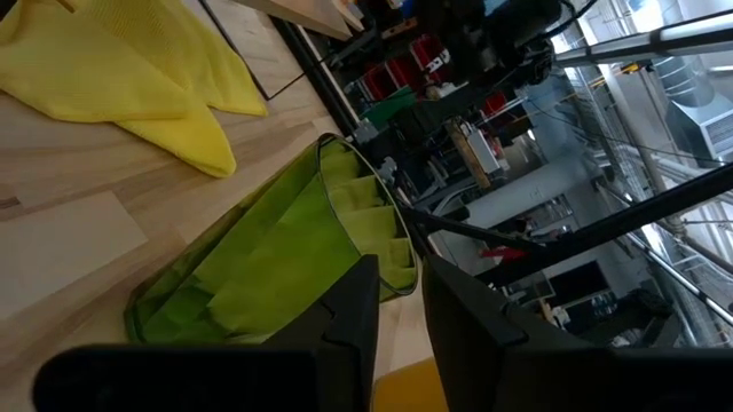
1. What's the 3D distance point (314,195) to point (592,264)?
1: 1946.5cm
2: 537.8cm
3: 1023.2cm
2
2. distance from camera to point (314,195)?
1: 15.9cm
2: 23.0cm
1
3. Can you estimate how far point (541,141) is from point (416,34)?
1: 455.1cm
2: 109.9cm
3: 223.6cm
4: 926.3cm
1
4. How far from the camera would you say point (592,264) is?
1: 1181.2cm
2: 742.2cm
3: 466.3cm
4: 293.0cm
3
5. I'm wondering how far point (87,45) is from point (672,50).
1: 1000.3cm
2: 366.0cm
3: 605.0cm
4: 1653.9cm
2
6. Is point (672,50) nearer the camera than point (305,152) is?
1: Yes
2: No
2
